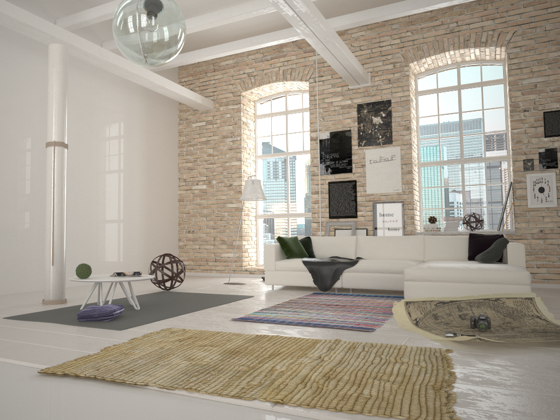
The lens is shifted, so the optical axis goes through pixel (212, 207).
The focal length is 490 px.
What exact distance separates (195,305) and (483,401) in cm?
349

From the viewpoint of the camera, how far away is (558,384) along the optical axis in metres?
2.43

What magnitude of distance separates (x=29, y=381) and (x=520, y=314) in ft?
13.0

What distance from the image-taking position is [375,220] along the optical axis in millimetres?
8473

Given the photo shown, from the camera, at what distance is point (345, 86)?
8.88 metres

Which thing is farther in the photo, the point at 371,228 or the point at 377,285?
the point at 371,228

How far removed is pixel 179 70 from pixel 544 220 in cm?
742

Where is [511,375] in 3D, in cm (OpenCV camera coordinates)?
(158, 89, 259)

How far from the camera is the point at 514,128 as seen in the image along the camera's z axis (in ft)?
24.7

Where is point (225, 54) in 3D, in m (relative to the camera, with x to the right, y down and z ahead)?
(0.22, -2.78, 8.87)

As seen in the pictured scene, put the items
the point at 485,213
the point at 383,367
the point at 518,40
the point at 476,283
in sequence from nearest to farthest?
1. the point at 383,367
2. the point at 476,283
3. the point at 518,40
4. the point at 485,213

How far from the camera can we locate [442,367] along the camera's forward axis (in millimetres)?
2748

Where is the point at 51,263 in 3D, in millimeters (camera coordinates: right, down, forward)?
(-1884, 657, 5683)

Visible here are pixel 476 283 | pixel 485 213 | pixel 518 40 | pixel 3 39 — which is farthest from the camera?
pixel 485 213

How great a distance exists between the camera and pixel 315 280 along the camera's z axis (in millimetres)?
6777

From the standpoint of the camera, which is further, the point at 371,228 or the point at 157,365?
the point at 371,228

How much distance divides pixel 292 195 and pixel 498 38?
4.41 m

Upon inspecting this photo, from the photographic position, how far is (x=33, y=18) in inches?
247

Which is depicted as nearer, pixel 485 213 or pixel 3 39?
pixel 3 39

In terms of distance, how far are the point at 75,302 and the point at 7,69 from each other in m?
3.55

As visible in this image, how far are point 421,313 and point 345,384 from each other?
2.04m

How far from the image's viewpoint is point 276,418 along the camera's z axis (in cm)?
205

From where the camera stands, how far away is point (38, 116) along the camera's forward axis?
7419 millimetres
